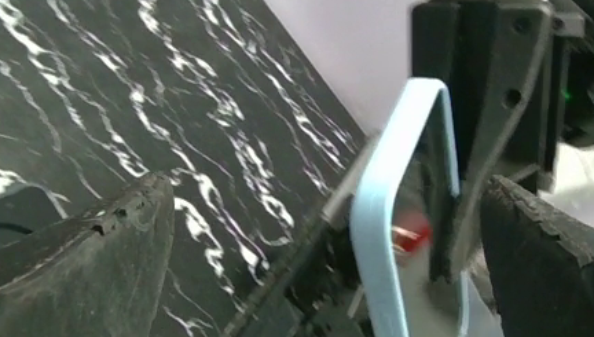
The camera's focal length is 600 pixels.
The distance from the camera to the spot at (103, 83) comes out to 51.7cm.
The range from the camera to the spot at (322, 321) is 57.4cm.
The spot at (299, 262) lies at roughly 59.0cm from the camera.
Along the camera's viewing axis, the spot at (13, 266) is 9.0cm out.
distance from the spot at (355, 172) to the spot at (322, 321) is roughly 24.0cm
Of the spot at (355, 172) and the spot at (277, 198), the lower depth value goes to the spot at (277, 198).
The camera is separated from the spot at (517, 128) by 26.8cm.
